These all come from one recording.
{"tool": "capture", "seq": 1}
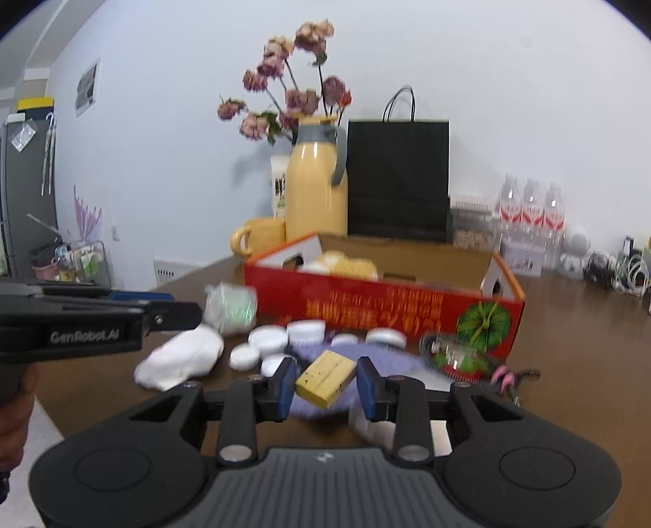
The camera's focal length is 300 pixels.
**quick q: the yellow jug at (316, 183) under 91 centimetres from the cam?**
yes

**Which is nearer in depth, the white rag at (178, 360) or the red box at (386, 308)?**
white rag

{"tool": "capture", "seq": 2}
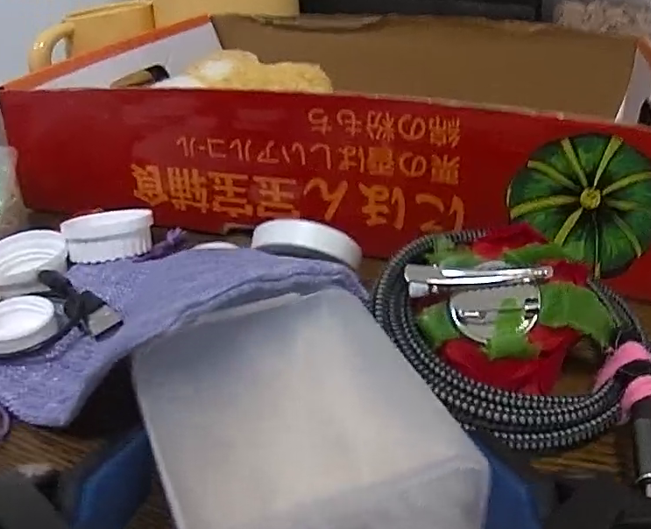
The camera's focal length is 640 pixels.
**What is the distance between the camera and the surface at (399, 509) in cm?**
10.2

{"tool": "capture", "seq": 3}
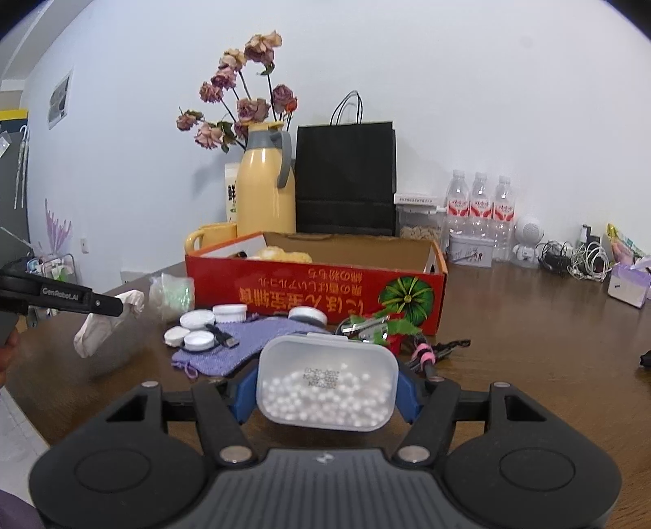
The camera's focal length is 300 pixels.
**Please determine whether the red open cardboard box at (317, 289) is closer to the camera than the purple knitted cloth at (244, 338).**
no

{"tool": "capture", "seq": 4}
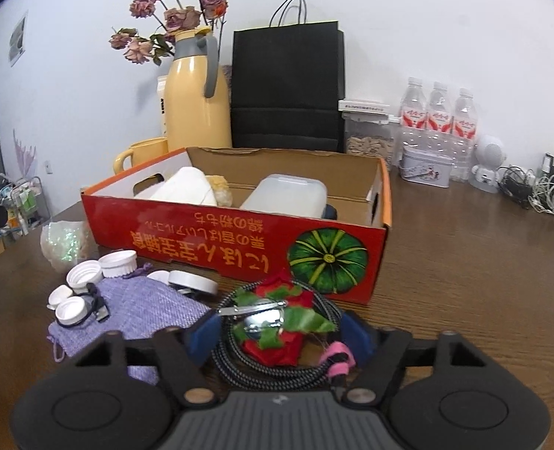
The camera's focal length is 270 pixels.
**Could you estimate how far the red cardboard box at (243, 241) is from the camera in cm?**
21.2

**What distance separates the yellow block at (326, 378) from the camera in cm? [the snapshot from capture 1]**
11.9

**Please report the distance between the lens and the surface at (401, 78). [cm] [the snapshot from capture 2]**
45.5

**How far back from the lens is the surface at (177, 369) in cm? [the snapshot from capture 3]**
25.0

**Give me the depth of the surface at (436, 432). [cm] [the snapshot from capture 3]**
6.4

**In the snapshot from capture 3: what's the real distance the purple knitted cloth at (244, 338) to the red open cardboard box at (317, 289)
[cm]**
9.7

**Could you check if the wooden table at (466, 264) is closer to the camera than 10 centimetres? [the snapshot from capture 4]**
no

